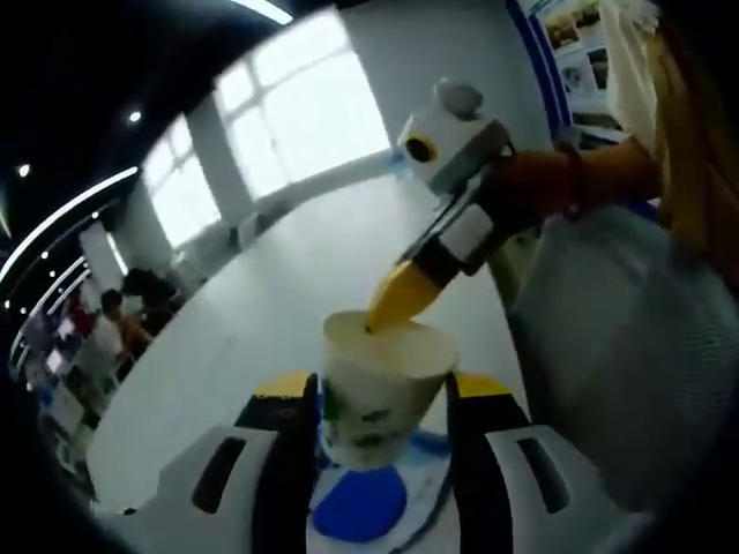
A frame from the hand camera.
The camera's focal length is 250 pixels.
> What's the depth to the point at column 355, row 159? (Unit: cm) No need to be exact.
228 cm
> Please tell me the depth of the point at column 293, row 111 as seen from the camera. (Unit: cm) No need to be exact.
206 cm
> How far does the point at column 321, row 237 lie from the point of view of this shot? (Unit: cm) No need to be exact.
93 cm
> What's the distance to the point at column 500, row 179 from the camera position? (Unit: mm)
135 mm
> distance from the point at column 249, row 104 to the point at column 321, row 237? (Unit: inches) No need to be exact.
96 in
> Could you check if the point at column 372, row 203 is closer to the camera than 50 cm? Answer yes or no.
no
